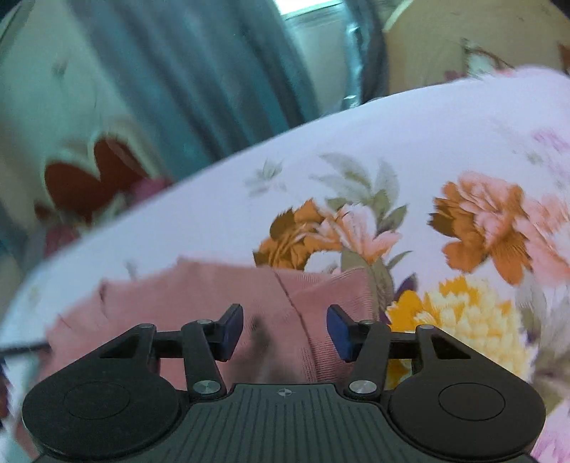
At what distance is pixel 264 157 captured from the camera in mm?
380

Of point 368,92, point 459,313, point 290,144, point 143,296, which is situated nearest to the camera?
point 459,313

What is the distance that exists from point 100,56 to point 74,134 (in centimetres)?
56.9

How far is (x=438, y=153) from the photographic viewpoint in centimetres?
24.5

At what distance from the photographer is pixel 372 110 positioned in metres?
0.356

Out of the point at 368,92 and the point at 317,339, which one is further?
the point at 368,92

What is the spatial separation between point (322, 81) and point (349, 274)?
113.8 centimetres

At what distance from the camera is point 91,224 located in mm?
1373

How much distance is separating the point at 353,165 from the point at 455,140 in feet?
0.433

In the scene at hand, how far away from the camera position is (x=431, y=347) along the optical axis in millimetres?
71

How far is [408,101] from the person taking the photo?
341 mm

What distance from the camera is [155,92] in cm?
98.4

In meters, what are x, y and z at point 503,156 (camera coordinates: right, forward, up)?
(0.237, 0.203, 0.100)

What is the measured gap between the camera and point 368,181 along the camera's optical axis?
26.0 cm

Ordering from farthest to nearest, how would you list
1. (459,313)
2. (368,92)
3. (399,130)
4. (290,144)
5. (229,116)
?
(229,116), (368,92), (290,144), (399,130), (459,313)

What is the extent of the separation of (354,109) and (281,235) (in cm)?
27.3

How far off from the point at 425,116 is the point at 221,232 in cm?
31.4

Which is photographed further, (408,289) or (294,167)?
(294,167)

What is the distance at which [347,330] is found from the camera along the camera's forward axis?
0.321 ft

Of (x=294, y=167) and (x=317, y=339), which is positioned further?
(x=294, y=167)

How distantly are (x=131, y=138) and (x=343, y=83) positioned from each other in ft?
3.682

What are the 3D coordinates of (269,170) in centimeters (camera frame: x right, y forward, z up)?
(-2.3, 35.0, 10.6)

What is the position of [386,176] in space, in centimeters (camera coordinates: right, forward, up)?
(10.4, 25.4, 7.4)
